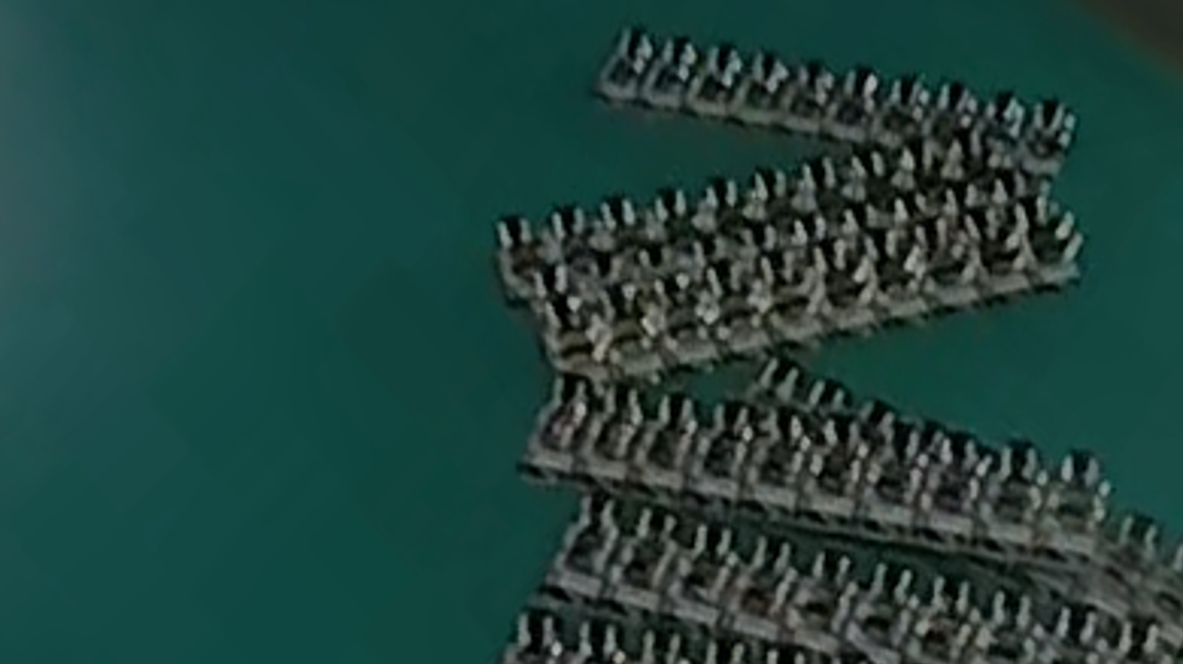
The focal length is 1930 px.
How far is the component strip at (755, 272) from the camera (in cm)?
39.3
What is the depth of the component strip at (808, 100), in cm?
43.7
